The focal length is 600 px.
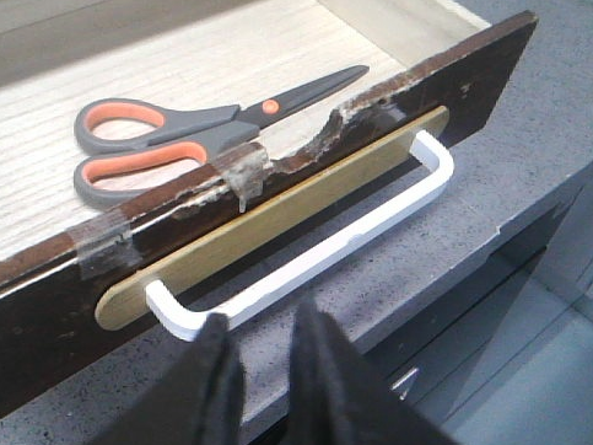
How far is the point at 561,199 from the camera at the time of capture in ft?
1.749

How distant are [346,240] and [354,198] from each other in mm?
51

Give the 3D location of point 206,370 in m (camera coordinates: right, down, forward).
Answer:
(-0.014, 0.023, 0.095)

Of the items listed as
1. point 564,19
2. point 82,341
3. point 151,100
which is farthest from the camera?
point 564,19

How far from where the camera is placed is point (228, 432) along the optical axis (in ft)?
0.330

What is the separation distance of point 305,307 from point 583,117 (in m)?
0.527

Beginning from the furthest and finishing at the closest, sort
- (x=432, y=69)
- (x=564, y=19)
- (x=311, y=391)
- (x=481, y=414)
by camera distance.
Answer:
(x=481, y=414) → (x=564, y=19) → (x=432, y=69) → (x=311, y=391)

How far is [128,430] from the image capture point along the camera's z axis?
0.076m

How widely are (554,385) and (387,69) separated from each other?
1.125 meters

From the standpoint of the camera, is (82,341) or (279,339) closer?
(82,341)

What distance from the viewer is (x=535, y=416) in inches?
49.52

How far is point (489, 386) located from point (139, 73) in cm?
113.3

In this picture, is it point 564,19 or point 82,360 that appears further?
point 564,19

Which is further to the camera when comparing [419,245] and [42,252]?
[419,245]

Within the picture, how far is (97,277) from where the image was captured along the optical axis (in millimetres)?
213

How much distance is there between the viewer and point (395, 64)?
0.390m

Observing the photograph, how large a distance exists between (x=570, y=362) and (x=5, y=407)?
1.335 m

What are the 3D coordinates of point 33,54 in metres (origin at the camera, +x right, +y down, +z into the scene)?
(-0.159, -0.102, 0.360)

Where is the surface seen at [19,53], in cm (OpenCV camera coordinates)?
(-16.8, -10.2, 35.9)

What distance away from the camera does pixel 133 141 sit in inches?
12.36

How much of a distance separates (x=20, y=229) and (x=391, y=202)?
0.176m

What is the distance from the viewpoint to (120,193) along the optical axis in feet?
0.964

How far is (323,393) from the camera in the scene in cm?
9.0
